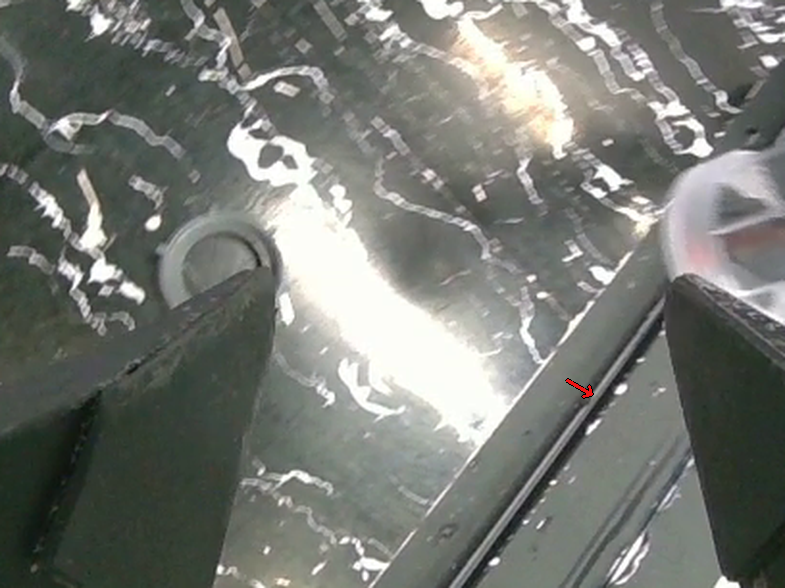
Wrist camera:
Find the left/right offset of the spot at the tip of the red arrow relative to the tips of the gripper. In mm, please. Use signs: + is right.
+64
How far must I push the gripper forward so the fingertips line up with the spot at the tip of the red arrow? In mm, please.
102
